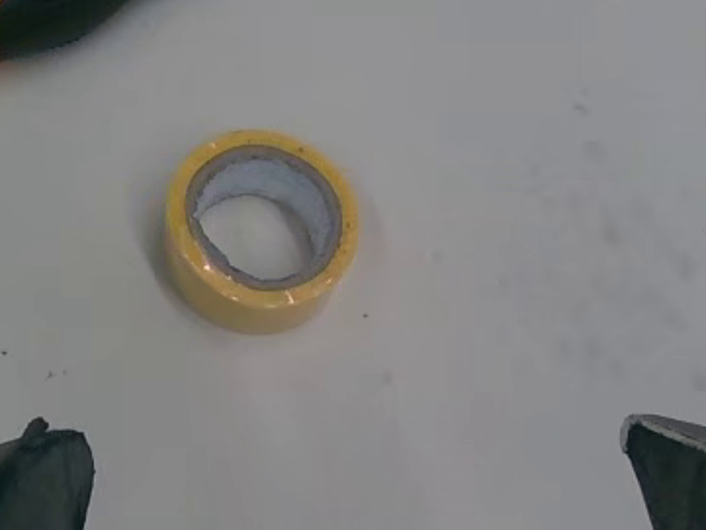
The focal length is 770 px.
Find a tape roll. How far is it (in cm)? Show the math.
Position in the image: (268, 165)
Edge pixels: (261, 132), (261, 333)
Size in pixels = 333 - 132 = 201 px
Real size ~ 4.9 cm
Depth = focal length * real size / size in pixels = 770 * 4.9 / 201 = 18.8 cm
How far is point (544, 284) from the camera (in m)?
0.220
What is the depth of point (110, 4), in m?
0.194
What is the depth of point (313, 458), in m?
0.187
